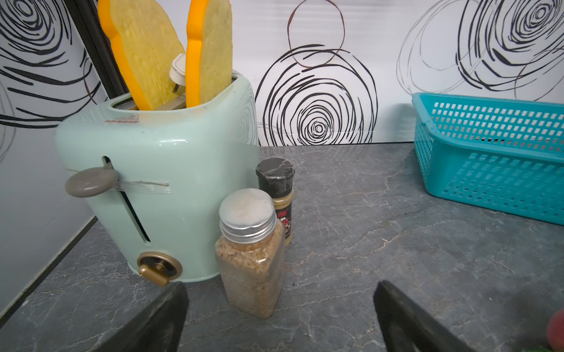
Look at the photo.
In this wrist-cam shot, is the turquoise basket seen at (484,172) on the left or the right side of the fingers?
Right.
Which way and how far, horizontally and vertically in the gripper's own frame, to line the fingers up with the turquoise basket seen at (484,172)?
Right 27.9 centimetres, down 2.7 centimetres.
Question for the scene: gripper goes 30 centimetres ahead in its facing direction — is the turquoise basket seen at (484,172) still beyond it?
No.
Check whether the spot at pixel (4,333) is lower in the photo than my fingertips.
Yes.
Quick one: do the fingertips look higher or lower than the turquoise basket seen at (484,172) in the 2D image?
Lower.
